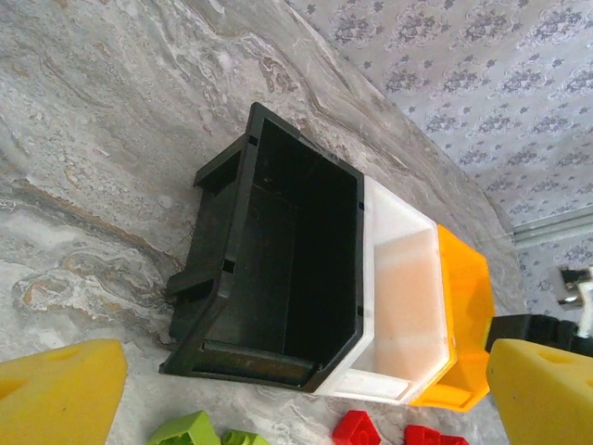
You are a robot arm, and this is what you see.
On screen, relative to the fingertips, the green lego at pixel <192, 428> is lower.
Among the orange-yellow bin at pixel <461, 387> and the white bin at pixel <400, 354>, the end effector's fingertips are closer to the white bin.
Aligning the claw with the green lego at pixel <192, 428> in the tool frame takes 6cm left and 12cm down.
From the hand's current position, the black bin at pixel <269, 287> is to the left.
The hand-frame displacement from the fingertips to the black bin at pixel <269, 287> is 3cm left, 11cm down and 19cm forward.
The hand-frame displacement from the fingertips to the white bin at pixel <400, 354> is 10cm right, 20cm down and 20cm forward.
